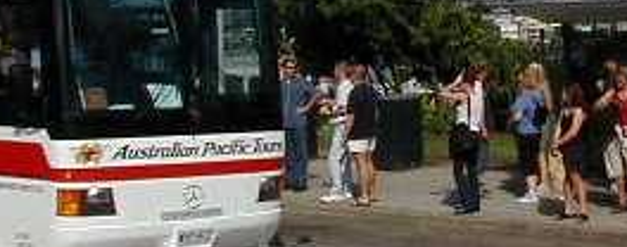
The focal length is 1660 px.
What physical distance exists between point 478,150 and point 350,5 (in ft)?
84.8

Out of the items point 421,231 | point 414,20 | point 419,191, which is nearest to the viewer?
point 421,231

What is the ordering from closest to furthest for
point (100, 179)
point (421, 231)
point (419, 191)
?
point (100, 179), point (421, 231), point (419, 191)

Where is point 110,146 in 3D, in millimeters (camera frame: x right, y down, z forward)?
(-1454, 161, 12190)

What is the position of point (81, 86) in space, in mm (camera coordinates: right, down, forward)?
(-1652, -266, 12154)

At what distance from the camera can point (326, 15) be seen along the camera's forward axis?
44.2m

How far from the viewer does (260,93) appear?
42.9ft

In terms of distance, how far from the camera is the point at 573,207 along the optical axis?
1740cm

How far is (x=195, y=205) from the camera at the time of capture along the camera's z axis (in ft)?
41.5

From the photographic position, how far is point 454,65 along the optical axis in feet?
140

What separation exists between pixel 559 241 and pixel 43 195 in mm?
6168

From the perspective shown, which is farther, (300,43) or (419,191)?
(300,43)

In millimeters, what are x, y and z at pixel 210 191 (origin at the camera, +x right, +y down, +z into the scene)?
(-776, 511, 12734)

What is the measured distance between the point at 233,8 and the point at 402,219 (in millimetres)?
6099

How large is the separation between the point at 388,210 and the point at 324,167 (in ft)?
20.1

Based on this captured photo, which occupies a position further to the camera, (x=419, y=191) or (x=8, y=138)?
(x=419, y=191)

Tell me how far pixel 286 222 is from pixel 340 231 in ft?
4.35

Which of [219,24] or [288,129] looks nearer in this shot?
[219,24]

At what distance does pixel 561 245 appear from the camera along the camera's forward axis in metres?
16.1

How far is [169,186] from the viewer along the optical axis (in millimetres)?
12463

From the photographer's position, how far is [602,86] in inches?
753

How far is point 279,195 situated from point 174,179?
120 cm

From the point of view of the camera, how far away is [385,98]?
2387cm
